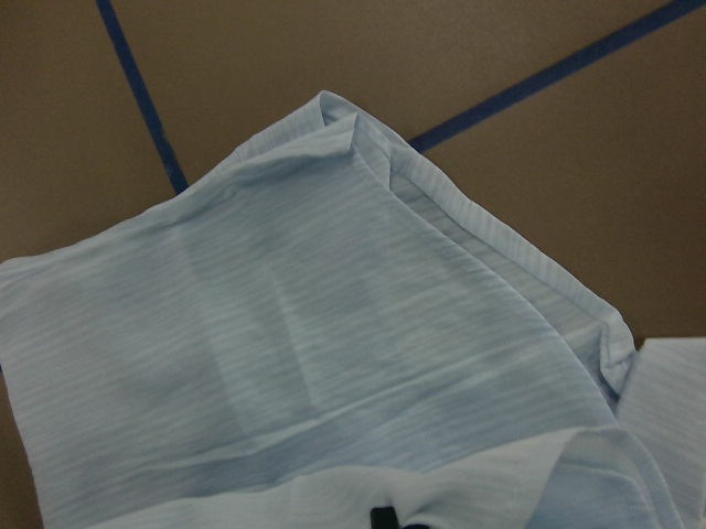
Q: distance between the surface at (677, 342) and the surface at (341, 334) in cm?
Roughly 17.0 cm in a straight line.
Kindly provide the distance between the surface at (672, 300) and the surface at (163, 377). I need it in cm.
The distance is about 28.5 cm.
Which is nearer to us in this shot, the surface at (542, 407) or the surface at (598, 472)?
The surface at (598, 472) is in front.
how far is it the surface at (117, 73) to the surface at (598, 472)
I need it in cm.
Close to 35.6 cm.
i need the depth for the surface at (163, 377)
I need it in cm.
I'd say 30.9 cm.
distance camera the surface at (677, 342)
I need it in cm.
It's 24.9 cm away.
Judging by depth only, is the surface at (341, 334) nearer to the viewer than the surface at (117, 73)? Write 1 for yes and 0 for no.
1
